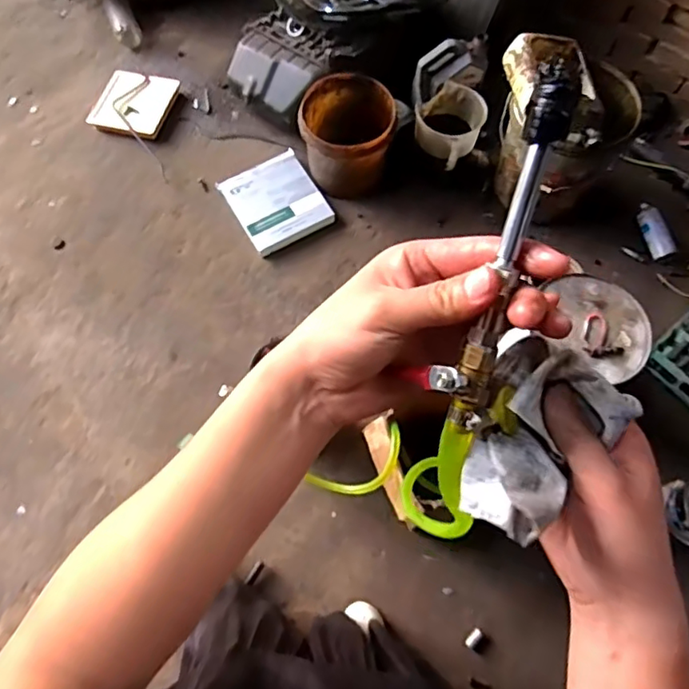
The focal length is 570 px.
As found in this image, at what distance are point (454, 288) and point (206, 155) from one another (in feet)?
5.500

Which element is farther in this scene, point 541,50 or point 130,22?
point 130,22

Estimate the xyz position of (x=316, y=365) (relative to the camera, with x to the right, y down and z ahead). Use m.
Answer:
(-0.014, 0.010, 0.287)

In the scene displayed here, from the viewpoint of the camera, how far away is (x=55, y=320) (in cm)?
159.1

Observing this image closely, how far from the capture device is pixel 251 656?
1.462ft

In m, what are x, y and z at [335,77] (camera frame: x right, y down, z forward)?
(-0.026, -0.753, 1.576)

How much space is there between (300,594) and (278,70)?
142.4 centimetres

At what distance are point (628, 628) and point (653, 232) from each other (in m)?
1.593

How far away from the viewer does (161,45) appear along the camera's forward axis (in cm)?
194.2

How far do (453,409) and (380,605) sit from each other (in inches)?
47.27

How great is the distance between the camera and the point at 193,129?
1.802 metres

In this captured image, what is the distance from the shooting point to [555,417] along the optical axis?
1.000 ft

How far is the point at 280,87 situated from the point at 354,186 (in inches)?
15.21

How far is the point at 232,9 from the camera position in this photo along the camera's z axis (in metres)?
1.845

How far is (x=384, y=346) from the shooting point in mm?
275

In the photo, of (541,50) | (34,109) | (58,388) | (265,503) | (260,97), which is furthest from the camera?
(34,109)

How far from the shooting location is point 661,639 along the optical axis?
1.000 ft

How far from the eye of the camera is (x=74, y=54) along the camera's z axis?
198.7cm

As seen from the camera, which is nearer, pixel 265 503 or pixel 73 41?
pixel 265 503

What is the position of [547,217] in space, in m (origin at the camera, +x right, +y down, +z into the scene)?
(0.587, -0.367, 1.654)

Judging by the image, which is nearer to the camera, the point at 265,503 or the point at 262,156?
the point at 265,503

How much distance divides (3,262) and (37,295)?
16.7 centimetres

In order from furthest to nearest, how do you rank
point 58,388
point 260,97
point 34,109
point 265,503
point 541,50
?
point 34,109 > point 260,97 > point 58,388 > point 541,50 > point 265,503
